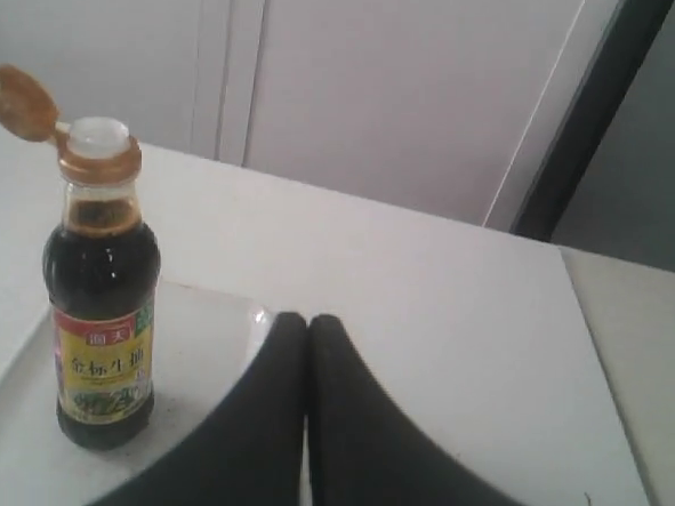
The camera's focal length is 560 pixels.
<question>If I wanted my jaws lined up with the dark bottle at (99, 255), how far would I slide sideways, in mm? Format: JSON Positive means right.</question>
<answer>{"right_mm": -114}</answer>
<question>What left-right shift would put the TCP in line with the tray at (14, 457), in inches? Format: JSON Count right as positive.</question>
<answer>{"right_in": -8}</answer>
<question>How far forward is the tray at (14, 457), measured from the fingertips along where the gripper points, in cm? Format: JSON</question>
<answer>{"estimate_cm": 21}</answer>
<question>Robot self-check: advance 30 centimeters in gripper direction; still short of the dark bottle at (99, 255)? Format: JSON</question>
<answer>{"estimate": false}</answer>
